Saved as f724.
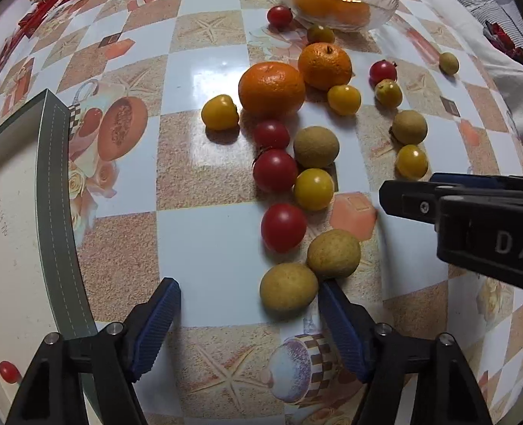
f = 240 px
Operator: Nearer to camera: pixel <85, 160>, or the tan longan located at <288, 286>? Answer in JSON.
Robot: {"result": "tan longan located at <288, 286>"}
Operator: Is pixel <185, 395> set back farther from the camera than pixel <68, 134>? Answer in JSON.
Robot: {"result": false}
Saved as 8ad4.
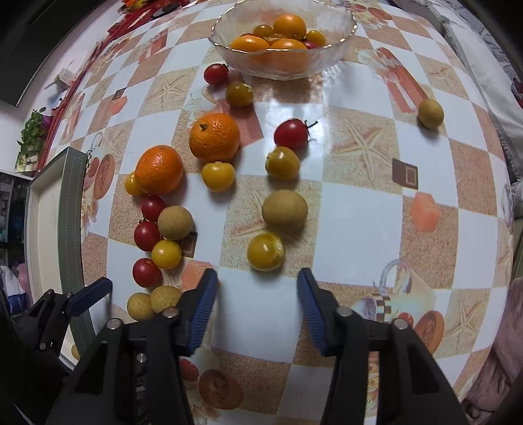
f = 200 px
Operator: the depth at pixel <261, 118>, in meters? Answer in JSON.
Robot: {"result_m": 0.142}
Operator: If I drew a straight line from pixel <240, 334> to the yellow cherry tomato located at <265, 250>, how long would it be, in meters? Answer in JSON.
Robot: {"result_m": 0.068}
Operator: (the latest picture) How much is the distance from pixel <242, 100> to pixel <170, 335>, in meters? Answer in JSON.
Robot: {"result_m": 0.155}
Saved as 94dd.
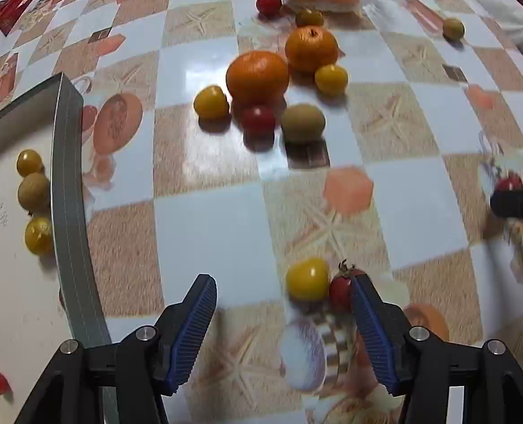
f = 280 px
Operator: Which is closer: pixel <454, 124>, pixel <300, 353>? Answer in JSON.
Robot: {"result": "pixel <300, 353>"}
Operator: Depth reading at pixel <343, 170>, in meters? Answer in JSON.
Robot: {"result_m": 0.157}
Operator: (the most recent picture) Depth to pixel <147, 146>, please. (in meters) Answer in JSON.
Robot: {"result_m": 0.164}
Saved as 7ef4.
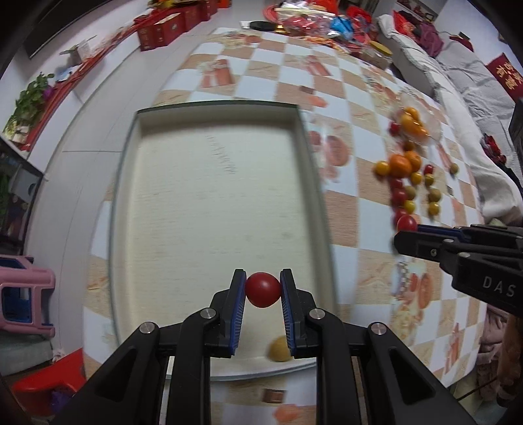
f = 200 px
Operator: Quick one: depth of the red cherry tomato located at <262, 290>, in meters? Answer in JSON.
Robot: {"result_m": 0.108}
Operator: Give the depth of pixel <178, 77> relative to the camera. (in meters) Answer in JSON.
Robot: {"result_m": 0.257}
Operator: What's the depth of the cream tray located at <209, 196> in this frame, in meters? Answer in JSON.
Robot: {"result_m": 0.207}
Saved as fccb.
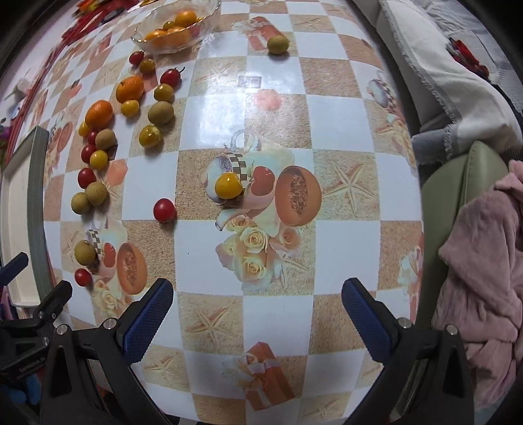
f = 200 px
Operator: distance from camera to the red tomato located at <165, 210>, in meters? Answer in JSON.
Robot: {"result_m": 0.157}
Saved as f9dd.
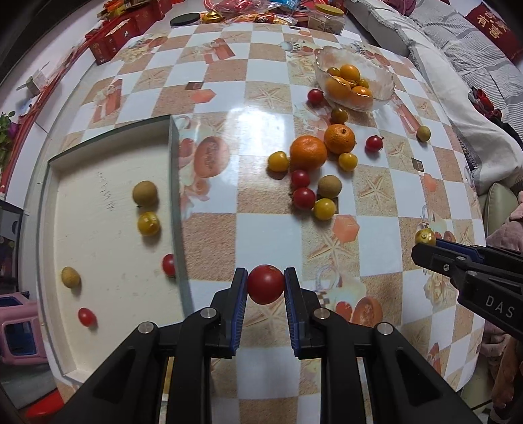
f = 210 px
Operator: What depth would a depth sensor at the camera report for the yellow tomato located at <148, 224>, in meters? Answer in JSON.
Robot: {"result_m": 0.170}
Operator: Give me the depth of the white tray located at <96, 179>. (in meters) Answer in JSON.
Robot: {"result_m": 0.194}
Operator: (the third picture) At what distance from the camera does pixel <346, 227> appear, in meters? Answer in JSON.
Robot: {"result_m": 0.148}
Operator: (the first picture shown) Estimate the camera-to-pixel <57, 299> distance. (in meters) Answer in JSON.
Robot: {"result_m": 0.088}
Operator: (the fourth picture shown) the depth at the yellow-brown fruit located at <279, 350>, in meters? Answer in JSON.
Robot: {"result_m": 0.164}
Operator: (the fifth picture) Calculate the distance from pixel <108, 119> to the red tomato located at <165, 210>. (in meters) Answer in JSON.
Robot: {"result_m": 0.150}
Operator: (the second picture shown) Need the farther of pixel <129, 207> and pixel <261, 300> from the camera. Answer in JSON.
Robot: {"result": "pixel <129, 207>"}
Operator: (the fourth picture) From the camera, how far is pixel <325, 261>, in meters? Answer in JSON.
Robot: {"result_m": 0.191}
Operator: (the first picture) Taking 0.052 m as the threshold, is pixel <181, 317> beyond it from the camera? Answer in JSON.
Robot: {"result": true}
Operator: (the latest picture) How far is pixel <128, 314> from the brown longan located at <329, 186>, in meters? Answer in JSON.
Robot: {"result_m": 0.243}
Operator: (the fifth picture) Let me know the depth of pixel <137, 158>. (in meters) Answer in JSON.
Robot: {"result_m": 0.174}
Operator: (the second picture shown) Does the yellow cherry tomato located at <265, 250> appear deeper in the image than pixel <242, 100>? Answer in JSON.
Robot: {"result": false}
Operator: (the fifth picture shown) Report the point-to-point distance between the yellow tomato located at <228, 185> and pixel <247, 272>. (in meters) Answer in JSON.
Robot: {"result_m": 0.074}
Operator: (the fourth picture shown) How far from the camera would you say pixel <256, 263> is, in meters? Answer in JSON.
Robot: {"result_m": 0.196}
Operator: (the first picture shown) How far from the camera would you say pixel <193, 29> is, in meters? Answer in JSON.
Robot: {"result_m": 0.158}
